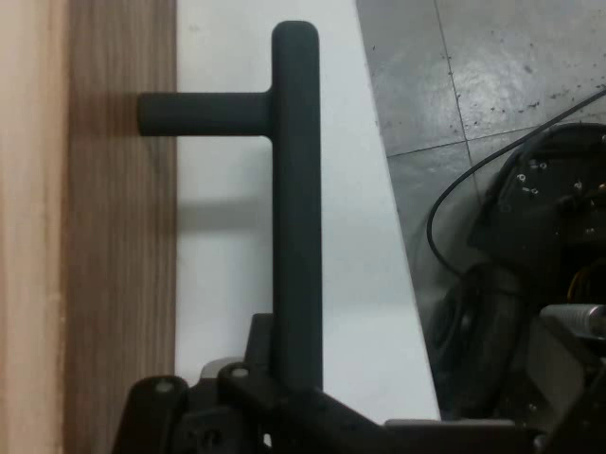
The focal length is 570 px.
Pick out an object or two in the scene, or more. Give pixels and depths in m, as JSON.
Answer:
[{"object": "handle", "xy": [294, 190], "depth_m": 0.145}]

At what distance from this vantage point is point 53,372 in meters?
0.107

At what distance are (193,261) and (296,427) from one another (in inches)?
5.85

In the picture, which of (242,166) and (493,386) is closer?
(242,166)

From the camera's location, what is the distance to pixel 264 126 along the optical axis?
15.7cm

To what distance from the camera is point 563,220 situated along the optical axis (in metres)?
0.687

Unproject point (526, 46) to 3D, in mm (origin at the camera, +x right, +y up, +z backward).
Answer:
(329, 266, -853)

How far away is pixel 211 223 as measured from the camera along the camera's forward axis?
24.7 centimetres

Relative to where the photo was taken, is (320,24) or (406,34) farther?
(406,34)

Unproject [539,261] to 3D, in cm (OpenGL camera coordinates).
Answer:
(28.0, -4.2, -68.7)

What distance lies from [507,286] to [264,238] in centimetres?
50.7

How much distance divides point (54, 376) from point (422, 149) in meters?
0.781

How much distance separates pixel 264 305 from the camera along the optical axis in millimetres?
244

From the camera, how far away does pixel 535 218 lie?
683 mm

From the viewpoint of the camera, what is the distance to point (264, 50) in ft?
0.832

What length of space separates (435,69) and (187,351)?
717mm

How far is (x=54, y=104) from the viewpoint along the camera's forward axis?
0.108 metres

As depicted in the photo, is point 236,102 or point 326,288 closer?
point 236,102
